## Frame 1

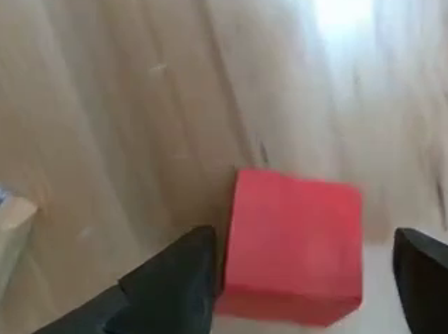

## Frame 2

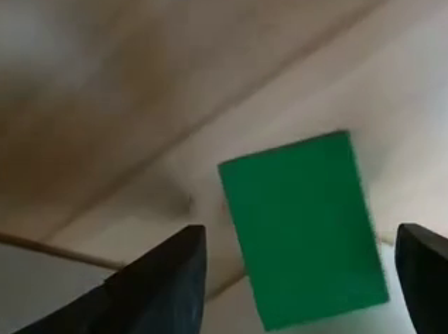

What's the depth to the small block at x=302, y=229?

Around 0.102 metres.

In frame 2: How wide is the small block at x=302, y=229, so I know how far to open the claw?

0.029 metres

